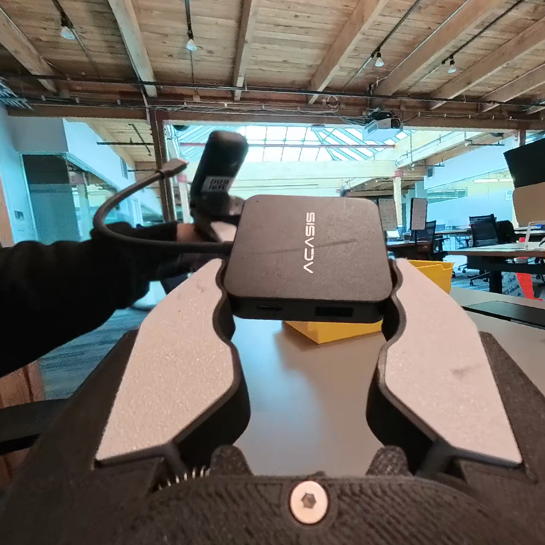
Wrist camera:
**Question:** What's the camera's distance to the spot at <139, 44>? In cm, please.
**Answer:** 382.4 centimetres

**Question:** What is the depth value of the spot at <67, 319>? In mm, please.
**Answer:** 406 millimetres

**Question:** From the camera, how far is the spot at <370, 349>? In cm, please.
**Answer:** 43.2 centimetres

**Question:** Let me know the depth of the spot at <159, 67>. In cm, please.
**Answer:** 470.1 centimetres

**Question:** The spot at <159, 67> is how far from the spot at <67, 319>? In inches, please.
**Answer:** 209.1 inches

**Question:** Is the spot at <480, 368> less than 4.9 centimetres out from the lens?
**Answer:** no

